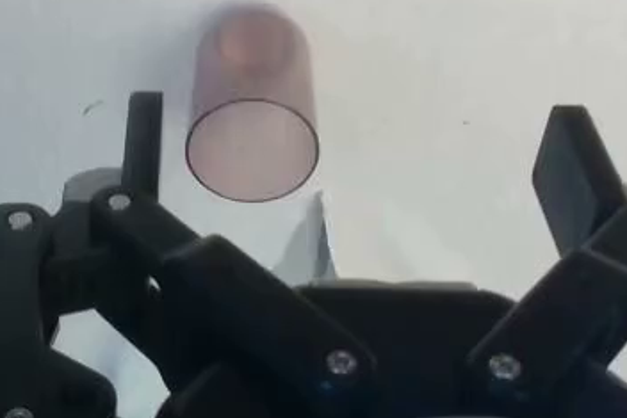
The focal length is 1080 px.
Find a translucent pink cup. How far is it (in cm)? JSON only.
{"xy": [253, 102], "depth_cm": 53.2}
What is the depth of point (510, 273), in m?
0.740
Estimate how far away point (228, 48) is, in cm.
60.4
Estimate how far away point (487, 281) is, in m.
0.747
